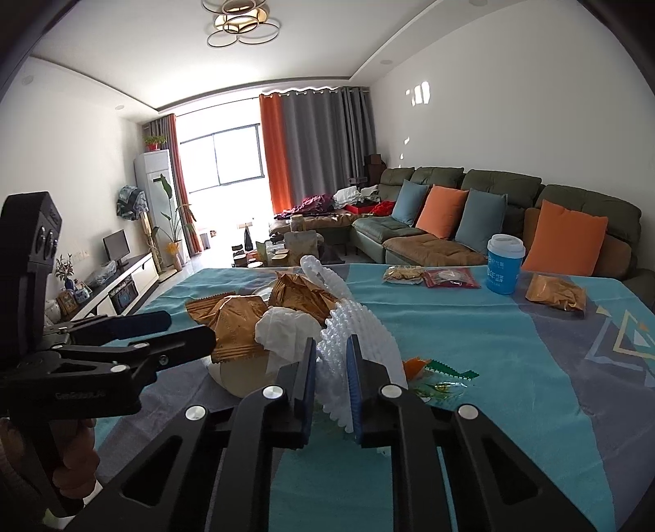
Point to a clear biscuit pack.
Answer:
(403, 274)

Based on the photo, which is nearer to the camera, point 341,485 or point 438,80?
point 341,485

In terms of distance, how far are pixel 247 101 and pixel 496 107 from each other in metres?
3.537

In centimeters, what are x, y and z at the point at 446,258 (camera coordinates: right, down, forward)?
(65.4, -14.6, 131.2)

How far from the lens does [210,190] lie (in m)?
3.745

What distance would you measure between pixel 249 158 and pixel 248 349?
4.307 metres

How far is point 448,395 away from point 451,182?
2.114 meters

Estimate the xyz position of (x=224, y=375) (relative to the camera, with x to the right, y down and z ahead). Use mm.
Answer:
(-80, 69, 171)

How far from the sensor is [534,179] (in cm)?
108.4

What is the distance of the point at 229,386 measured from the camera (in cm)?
17.5

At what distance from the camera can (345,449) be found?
0.152 metres

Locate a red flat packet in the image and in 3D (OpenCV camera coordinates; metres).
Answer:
(450, 278), at (0.188, -0.008, 0.363)

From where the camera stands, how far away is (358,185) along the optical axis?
139.01 inches

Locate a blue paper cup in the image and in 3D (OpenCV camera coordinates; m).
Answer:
(504, 264), at (0.245, -0.027, 0.292)

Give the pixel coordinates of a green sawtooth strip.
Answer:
(447, 370)

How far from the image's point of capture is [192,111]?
9.331 ft

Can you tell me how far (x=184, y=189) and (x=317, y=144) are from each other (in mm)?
2148

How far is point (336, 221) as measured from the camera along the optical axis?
2.516m

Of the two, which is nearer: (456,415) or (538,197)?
(456,415)

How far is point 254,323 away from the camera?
0.598ft

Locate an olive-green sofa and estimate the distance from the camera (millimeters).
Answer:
(504,182), 1294 millimeters

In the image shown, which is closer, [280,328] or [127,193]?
[280,328]
